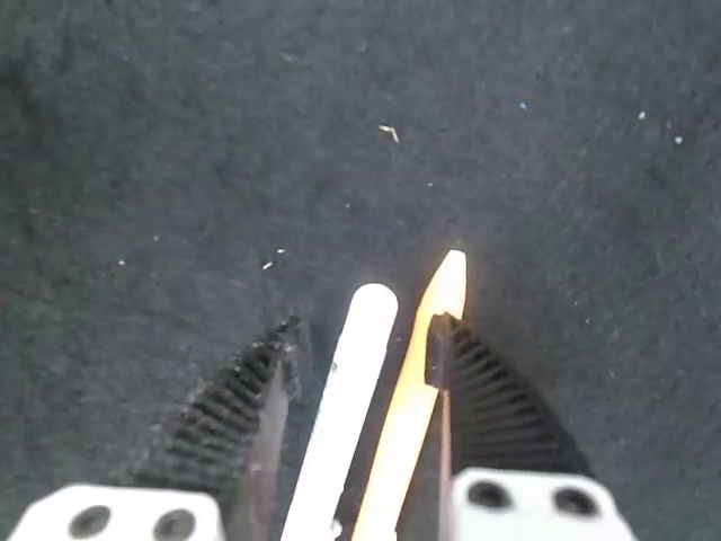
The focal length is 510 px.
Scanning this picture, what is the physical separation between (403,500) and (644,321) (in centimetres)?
8.2

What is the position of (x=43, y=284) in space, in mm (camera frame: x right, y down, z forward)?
(-74, 5, 122)

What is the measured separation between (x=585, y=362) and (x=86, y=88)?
13.4 centimetres

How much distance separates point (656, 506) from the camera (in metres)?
0.151

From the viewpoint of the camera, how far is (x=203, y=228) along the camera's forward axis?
0.119 meters

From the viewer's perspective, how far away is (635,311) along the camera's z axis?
129mm

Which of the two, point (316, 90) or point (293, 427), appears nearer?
point (316, 90)

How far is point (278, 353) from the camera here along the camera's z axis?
11.4cm

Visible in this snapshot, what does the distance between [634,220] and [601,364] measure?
1.53 inches

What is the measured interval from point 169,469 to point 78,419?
66 millimetres

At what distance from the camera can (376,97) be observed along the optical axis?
0.110m

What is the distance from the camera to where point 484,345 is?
0.112 m

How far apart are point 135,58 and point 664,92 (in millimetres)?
112

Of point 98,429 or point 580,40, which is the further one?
point 98,429

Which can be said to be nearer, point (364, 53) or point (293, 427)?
point (364, 53)

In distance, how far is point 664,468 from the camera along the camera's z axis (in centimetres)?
14.6

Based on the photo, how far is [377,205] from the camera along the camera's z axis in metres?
0.118

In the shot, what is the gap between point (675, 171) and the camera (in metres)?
0.117

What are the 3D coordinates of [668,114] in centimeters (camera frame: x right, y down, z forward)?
(6.9, -3.3, 11.2)

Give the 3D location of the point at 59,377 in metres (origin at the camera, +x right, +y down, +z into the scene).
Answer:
(-0.075, 0.029, 0.130)

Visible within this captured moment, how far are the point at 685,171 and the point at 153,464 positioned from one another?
0.411 ft
